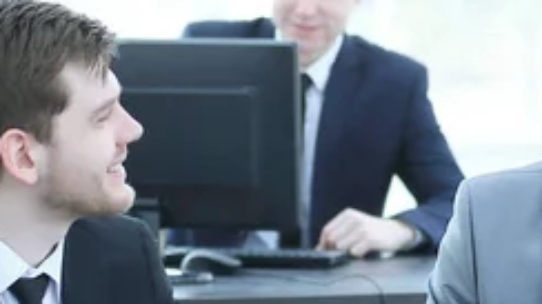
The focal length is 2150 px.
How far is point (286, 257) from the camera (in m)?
4.61
